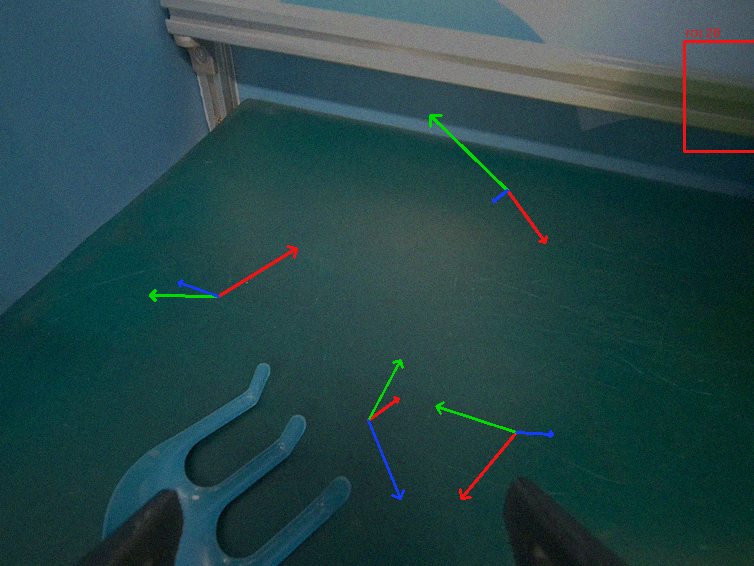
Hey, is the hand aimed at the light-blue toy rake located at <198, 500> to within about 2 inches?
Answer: Nope.
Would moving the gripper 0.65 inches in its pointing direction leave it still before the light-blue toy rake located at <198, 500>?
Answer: Yep.
